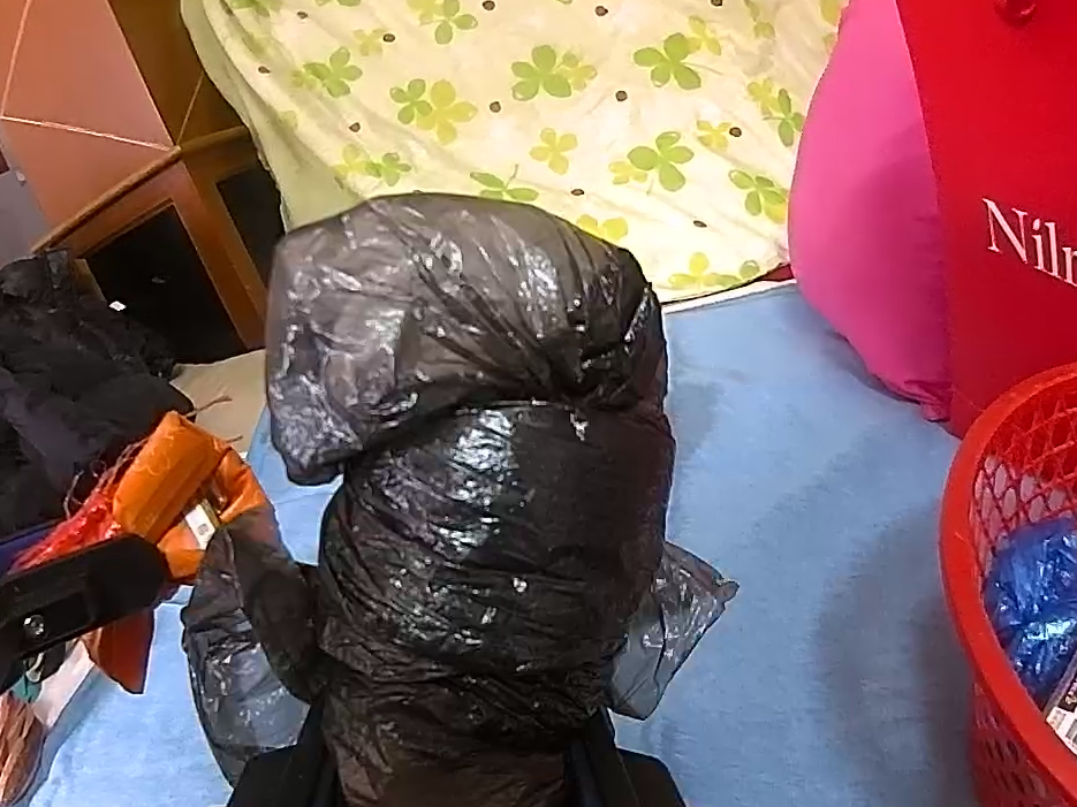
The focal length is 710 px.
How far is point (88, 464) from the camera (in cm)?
72.2
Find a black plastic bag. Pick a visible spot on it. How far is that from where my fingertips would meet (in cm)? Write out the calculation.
Where the fingertips would meet: at (453, 700), depth ≈ 12.9 cm
Black plastic bag: at (477, 569), depth ≈ 8.4 cm
Ahead = object depth − fingertip depth = 8.4 − 12.9 = -4.5 cm
Right of the fingertips ≈ 0.2 cm
Down from the fingertips ≈ -2.9 cm
Distance = √(ahead² + right² + down²) = √((-4.5)² + 0.2² + (-2.9)²) = 5.4 cm
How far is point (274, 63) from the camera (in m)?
1.015
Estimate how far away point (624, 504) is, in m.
0.088
